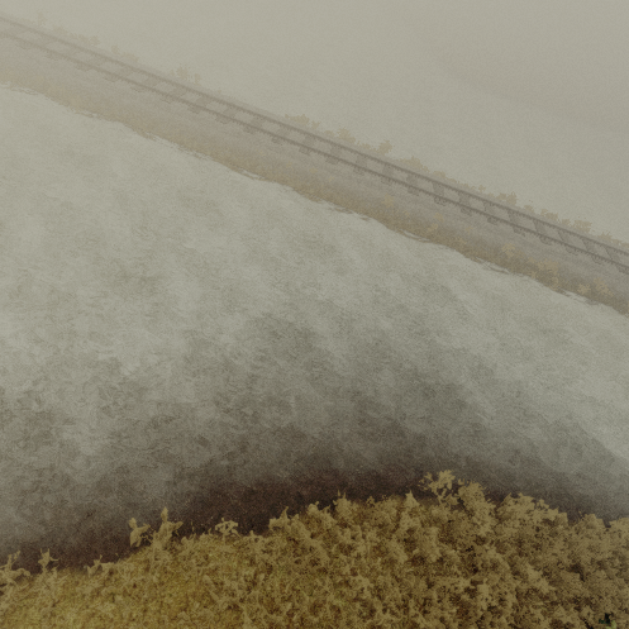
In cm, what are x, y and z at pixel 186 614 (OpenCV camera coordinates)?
(-235, 545, 743)

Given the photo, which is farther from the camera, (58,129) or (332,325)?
(58,129)

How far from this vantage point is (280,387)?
37.1 ft

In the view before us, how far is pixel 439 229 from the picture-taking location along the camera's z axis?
19.1m

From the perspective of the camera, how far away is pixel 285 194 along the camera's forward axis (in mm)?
18169

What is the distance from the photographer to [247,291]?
13.4 m

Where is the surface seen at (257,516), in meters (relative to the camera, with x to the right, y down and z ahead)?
(-1.27, 4.39, 8.89)

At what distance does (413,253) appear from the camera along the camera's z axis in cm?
1797

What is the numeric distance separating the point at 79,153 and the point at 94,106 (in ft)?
11.5

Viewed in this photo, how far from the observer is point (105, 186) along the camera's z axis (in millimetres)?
14939

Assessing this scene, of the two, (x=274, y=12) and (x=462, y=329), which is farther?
(x=274, y=12)

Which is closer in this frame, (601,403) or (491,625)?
(491,625)

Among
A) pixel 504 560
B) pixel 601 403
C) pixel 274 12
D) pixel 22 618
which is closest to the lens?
pixel 22 618

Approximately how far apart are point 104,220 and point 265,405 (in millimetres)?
8787

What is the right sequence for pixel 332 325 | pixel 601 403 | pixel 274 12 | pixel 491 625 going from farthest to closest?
pixel 274 12 > pixel 601 403 > pixel 332 325 > pixel 491 625

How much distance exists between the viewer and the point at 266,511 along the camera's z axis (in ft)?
29.6

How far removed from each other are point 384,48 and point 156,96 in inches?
1336

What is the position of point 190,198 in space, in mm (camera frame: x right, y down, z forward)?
(-5034, -4707, 15964)

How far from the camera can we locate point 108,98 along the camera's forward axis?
17.8 meters
